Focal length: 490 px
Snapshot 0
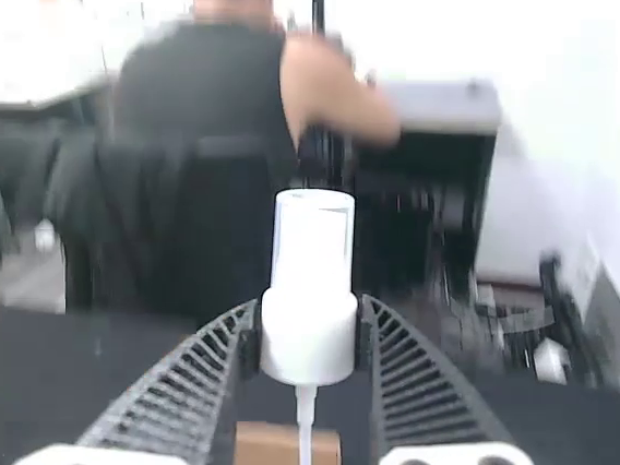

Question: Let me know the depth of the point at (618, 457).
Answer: 0.42 meters

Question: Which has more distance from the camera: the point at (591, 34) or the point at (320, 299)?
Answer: The point at (591, 34)

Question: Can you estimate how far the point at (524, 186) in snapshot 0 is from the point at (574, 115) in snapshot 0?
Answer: 0.29 meters

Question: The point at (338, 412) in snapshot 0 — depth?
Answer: 0.47 meters

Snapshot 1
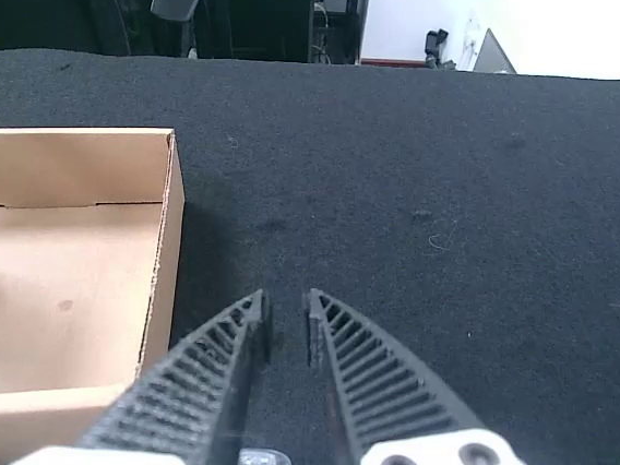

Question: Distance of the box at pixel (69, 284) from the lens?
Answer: 0.25 meters

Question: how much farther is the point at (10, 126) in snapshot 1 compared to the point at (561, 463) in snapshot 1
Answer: 0.12 meters

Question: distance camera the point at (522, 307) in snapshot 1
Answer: 0.25 meters

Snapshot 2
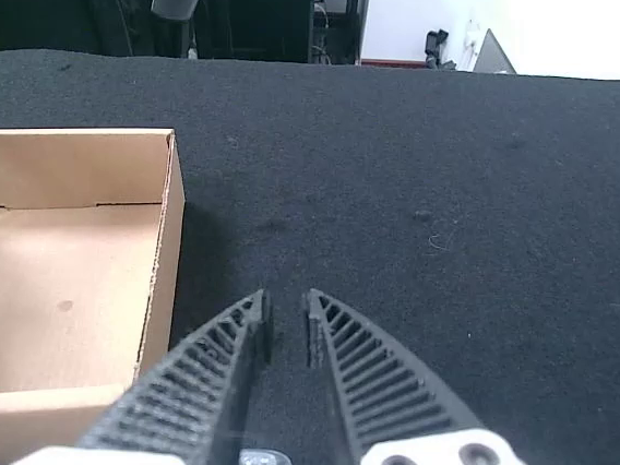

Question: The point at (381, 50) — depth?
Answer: 1.46 meters

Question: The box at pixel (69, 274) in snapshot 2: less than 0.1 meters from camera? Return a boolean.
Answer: False

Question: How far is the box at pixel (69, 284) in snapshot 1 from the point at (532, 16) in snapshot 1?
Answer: 1.04 meters

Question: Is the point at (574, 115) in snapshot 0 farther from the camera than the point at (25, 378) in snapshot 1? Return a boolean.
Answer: True

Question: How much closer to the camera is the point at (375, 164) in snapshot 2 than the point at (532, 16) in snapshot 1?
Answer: 0.67 meters

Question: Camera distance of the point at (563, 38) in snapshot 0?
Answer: 1.32 meters

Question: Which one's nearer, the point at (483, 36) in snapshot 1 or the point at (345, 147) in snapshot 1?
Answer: The point at (345, 147) in snapshot 1

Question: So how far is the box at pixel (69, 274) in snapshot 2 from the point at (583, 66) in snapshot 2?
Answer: 0.86 meters

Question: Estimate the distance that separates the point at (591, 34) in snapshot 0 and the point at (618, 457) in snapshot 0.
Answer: 1.14 meters

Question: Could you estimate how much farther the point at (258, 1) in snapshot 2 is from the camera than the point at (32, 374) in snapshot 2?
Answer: 0.94 meters

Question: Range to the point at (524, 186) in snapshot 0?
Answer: 1.57 meters

